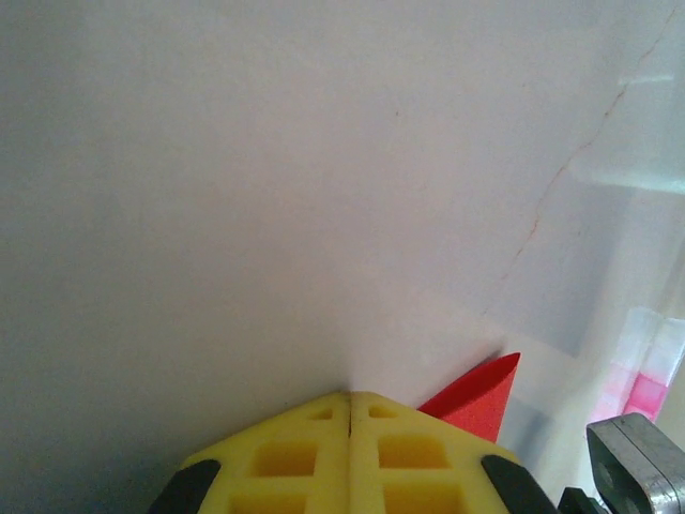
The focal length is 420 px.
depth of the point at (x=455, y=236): 10.1 cm
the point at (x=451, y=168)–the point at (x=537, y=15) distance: 4.2 cm
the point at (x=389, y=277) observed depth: 8.9 cm
